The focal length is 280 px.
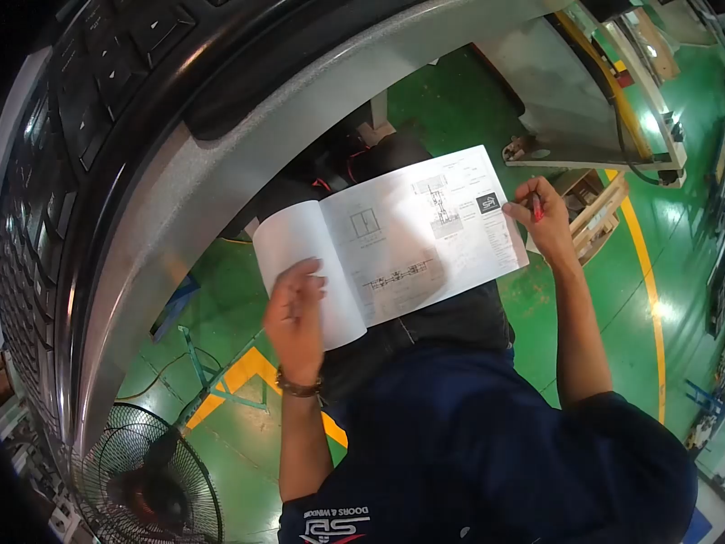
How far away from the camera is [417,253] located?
0.41 meters

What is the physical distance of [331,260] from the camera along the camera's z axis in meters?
0.41

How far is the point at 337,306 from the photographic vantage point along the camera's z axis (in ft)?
1.30

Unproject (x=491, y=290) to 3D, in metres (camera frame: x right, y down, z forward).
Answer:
(0.220, 0.031, 0.441)

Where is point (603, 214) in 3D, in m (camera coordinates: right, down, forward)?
(1.050, -0.264, 0.871)

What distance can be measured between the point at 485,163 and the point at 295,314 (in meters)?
0.36

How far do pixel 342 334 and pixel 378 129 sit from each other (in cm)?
78.4

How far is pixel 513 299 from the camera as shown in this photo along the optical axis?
1171 mm

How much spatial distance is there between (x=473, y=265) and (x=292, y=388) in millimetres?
317

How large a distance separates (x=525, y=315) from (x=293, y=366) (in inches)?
47.10

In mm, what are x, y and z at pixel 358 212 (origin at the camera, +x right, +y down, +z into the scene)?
(-7, -88, 410)

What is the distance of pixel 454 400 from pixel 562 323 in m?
0.22

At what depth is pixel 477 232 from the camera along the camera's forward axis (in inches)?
15.93

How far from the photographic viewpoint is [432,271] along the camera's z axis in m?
0.41

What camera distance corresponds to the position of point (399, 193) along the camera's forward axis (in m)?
0.41

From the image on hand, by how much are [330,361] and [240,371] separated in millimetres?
1100

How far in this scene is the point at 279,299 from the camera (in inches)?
12.31

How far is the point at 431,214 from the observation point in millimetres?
407
